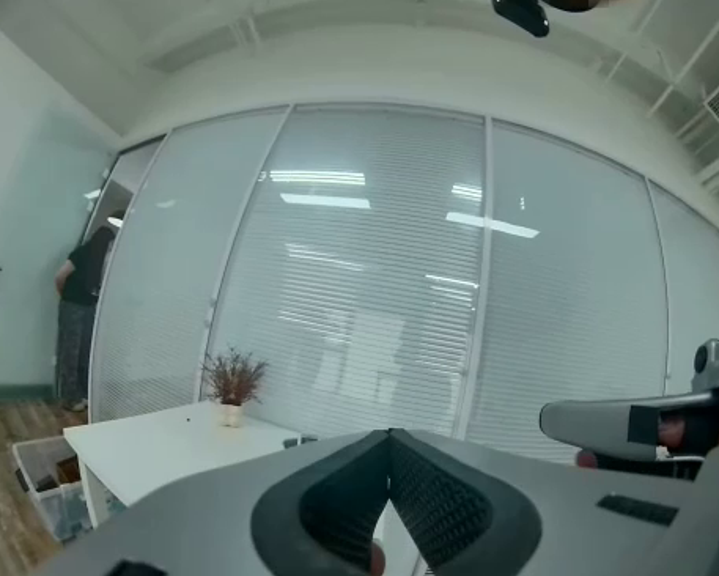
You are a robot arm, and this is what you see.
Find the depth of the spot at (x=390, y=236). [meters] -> 0.948m
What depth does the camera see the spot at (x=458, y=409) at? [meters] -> 0.738m
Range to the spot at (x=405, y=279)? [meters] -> 0.895m
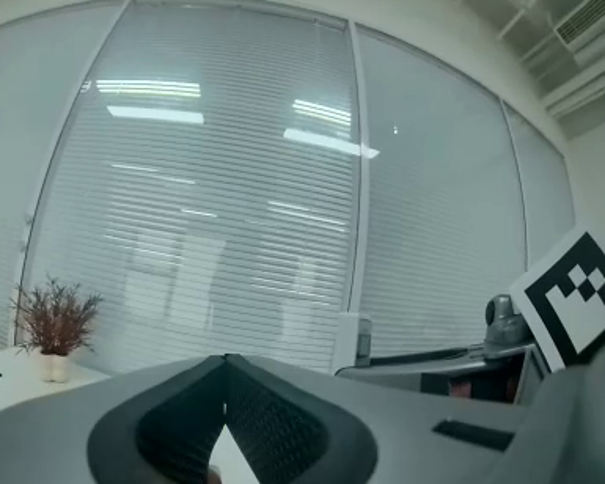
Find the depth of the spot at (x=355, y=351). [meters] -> 0.173m
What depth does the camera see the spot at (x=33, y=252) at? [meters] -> 0.443m
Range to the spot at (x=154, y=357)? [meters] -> 0.558m
